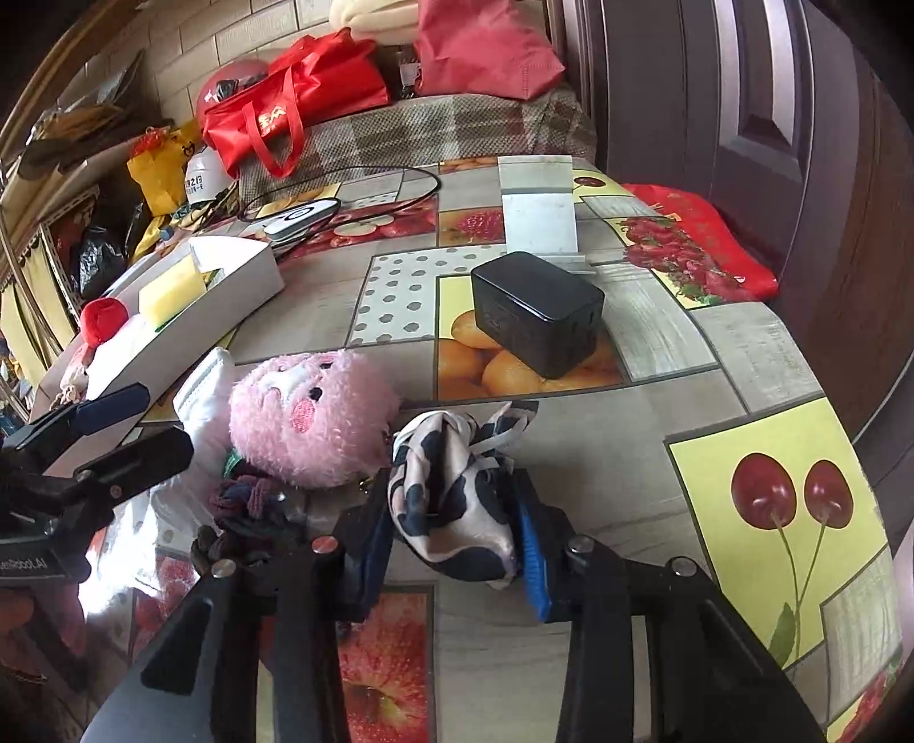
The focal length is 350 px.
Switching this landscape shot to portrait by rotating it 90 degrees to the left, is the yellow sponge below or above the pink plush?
below
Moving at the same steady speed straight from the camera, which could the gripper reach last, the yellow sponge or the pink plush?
the yellow sponge
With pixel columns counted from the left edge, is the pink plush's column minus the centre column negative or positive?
negative
